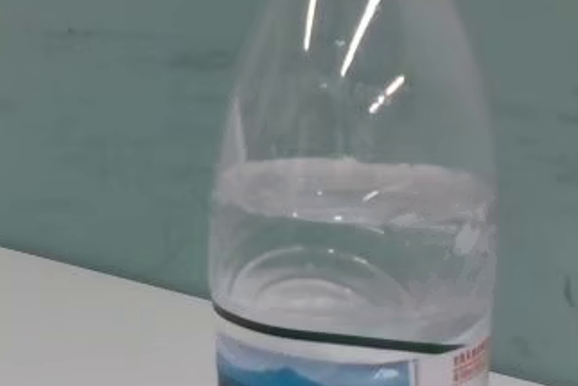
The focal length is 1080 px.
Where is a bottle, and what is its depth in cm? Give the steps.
Location: (356, 223)
Edge pixels: (212, 214), (494, 214)
Size in pixels = 494 - 212 = 282 px
Real size ≈ 6.0 cm
Depth = focal length × real size / size in pixels = 1080 × 6.0 / 282 = 23.0 cm
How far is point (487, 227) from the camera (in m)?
0.230
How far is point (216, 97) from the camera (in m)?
0.633
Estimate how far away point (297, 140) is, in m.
0.223
